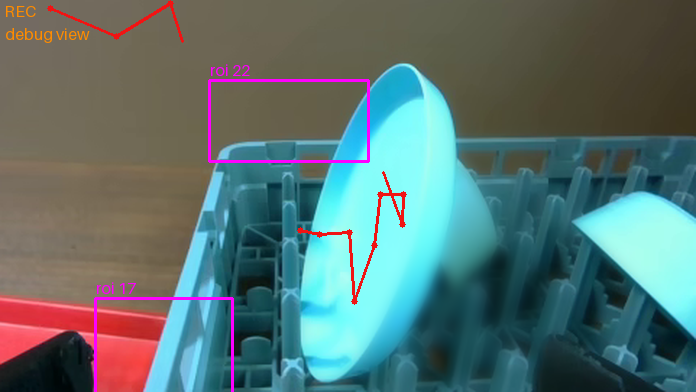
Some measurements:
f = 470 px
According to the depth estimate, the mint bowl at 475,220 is 32.1 centimeters from the camera.
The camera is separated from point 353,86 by 59.5 centimeters.
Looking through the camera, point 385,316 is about 20.2 centimeters away.
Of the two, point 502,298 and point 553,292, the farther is point 502,298.
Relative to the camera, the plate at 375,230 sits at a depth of 32.3 centimeters.
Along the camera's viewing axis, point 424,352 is 32.6 centimeters out.
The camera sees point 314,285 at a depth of 34.7 centimeters.
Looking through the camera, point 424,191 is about 20.0 centimeters away.
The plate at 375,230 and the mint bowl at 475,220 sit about 6.7 centimeters from each other.
